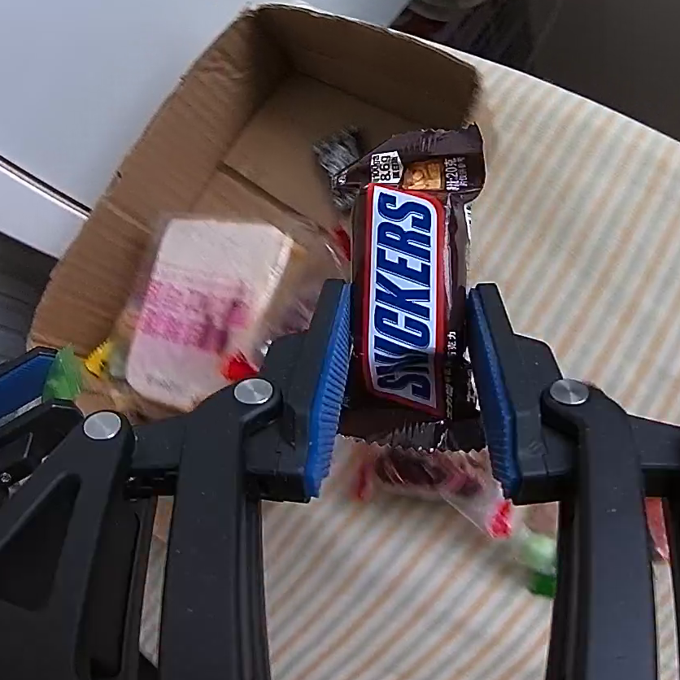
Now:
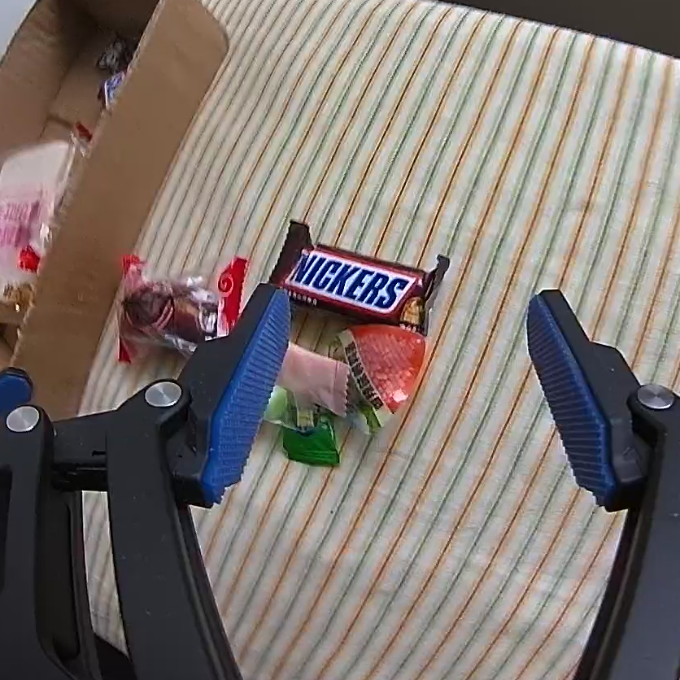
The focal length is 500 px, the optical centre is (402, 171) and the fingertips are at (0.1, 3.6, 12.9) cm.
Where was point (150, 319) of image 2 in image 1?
[431, 479]
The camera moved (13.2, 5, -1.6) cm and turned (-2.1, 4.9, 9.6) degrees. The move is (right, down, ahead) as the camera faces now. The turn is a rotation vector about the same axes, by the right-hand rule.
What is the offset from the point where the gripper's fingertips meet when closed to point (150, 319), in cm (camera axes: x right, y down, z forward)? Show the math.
In image 1: (431, 479)
Lens distortion: too large to triangulate
Depth ≈ 20.1 cm
Right of the camera ≈ -11.6 cm
Down from the camera ≈ 6.8 cm
From the fingertips = (right, down, depth) - fingertips = (-11.6, 6.8, 20.1) - (0.1, 3.6, 12.9) = (-11.7, 3.2, 7.2) cm
Would the fingertips close on that exact spot? no
